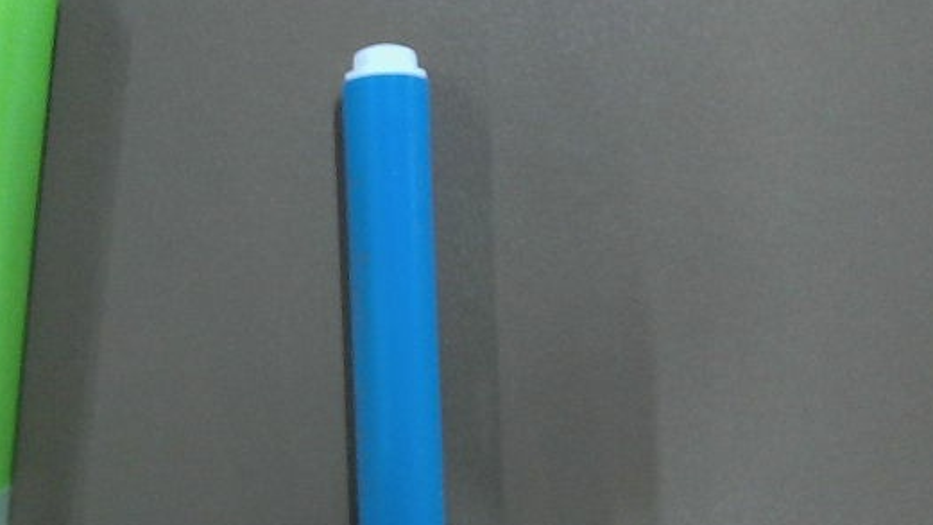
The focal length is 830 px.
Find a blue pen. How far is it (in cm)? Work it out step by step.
Pixel: (387, 85)
Edges: (351, 336), (436, 333)
Size in pixels = √((436 − 351)² + (336 − 333)²) = 85 px
Physical size ≈ 1.4 cm
Distance = focal length × physical size ÷ size in pixels = 830 × 1.4 ÷ 85 = 13.7 cm
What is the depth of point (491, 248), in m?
0.151
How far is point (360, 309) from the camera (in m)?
0.132
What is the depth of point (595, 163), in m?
0.152
